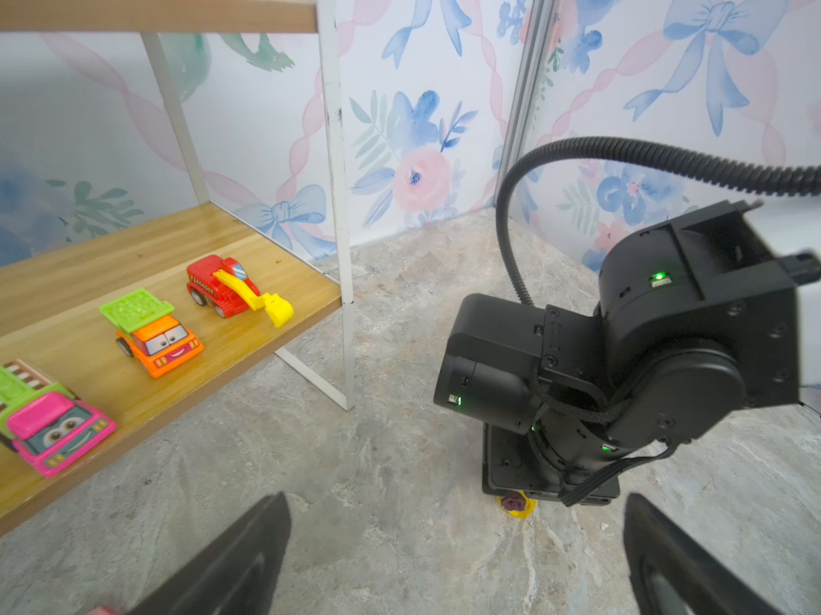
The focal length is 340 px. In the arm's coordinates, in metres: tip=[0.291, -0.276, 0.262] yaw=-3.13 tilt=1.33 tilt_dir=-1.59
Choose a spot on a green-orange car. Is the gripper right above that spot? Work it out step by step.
Green-orange car: at (152, 332)
Spot straight below the gripper: below the image
Gap right in the image ≈ -0.166 m
Gap up in the image ≈ 0.110 m
Image right, in the arm's axes = (cos(yaw), sin(yaw)) = (cos(-3.13), sin(-3.13)) = (-1.000, -0.012)
Image up, in the arm's axes = (-sin(yaw), cos(yaw)) = (0.012, -1.000)
Move = gap right × image right + gap up × image up = -0.166 × (-1.000, -0.012) + 0.110 × (0.012, -1.000) = (0.167, -0.108) m
Goal = tip + move = (0.291, -0.276) + (0.167, -0.108) = (0.458, -0.384) m
Length of the move = √(0.167² + (-0.108)²) = 0.199 m
Lined up (within 0.02 m)? 0.199 ≥ 0.02, so no
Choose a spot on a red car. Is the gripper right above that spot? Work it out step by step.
Red car: at (229, 287)
Spot straight below the gripper: below the image
Gap right in the image ≈ -0.148 m
Gap up in the image ≈ 0.161 m
Image right, in the arm's axes = (cos(yaw), sin(yaw)) = (cos(-3.13), sin(-3.13)) = (-1.000, -0.012)
Image up, in the arm's axes = (-sin(yaw), cos(yaw)) = (0.012, -1.000)
Move = gap right × image right + gap up × image up = -0.148 × (-1.000, -0.012) + 0.161 × (0.012, -1.000) = (0.150, -0.159) m
Goal = tip + move = (0.291, -0.276) + (0.150, -0.159) = (0.441, -0.435) m
Length of the move = √(0.150² + (-0.159)²) = 0.219 m
Lined up (within 0.02 m)? 0.219 ≥ 0.02, so no
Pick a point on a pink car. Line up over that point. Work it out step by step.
Pink car: at (48, 426)
Spot straight below the gripper: below the image
Gap right in the image ≈ -0.179 m
Gap up in the image ≈ 0.054 m
Image right, in the arm's axes = (cos(yaw), sin(yaw)) = (cos(-3.13), sin(-3.13)) = (-1.000, -0.012)
Image up, in the arm's axes = (-sin(yaw), cos(yaw)) = (0.012, -1.000)
Move = gap right × image right + gap up × image up = -0.179 × (-1.000, -0.012) + 0.054 × (0.012, -1.000) = (0.180, -0.052) m
Goal = tip + move = (0.291, -0.276) + (0.180, -0.052) = (0.471, -0.328) m
Length of the move = √(0.180² + (-0.052)²) = 0.187 m
Lined up already (within 0.02 m)? 0.187 ≥ 0.02, so no
